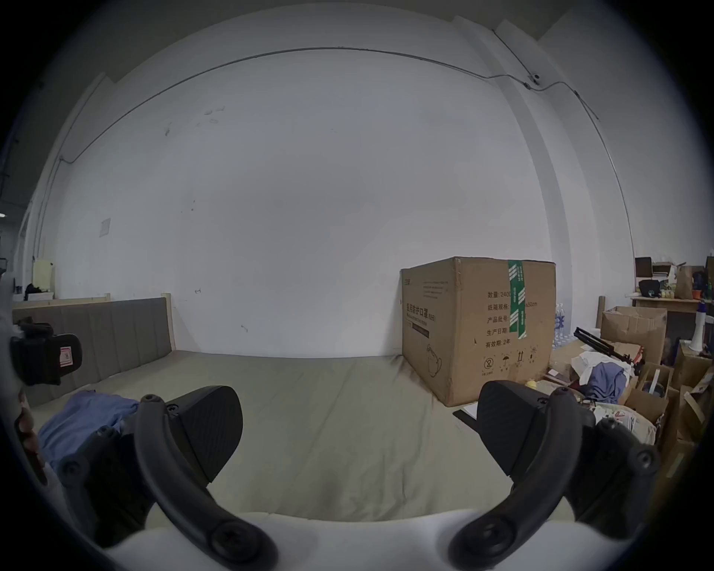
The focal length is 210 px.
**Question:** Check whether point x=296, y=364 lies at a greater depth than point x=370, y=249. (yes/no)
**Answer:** no

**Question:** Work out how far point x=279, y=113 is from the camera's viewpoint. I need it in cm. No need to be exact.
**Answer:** Measured from the camera, point x=279, y=113 is 113 centimeters away.

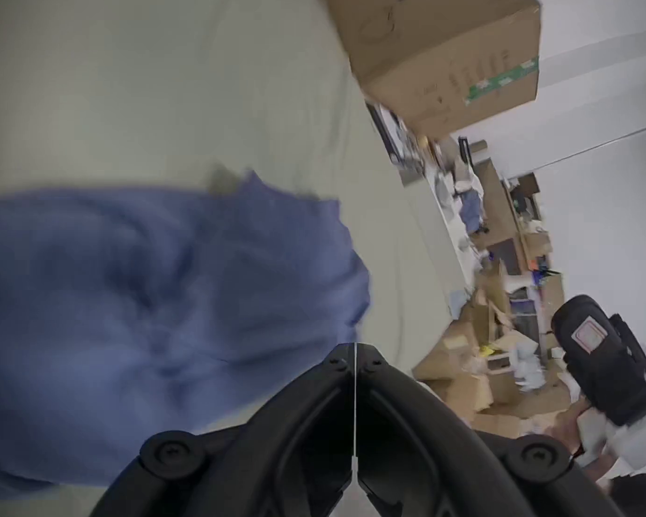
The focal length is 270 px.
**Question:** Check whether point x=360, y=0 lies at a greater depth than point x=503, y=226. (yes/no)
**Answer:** no

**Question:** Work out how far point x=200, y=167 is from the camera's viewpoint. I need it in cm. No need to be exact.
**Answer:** Measured from the camera, point x=200, y=167 is 22 centimeters away.

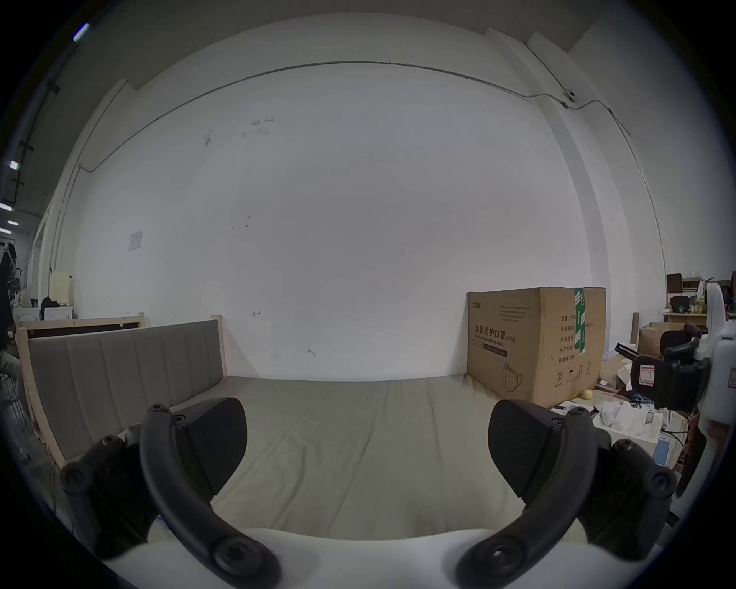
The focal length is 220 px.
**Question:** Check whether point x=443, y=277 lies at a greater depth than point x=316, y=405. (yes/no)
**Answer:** yes

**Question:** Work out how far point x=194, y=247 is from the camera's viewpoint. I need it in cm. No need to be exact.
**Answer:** Measured from the camera, point x=194, y=247 is 116 centimeters away.

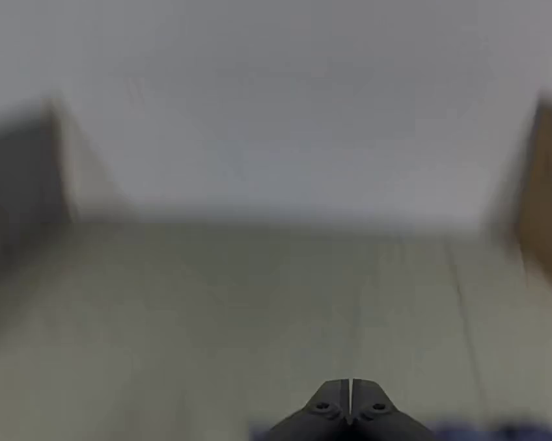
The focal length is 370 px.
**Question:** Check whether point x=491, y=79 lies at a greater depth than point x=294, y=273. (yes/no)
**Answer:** yes

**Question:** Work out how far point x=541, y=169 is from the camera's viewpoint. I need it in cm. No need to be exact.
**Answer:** Measured from the camera, point x=541, y=169 is 92 centimeters away.

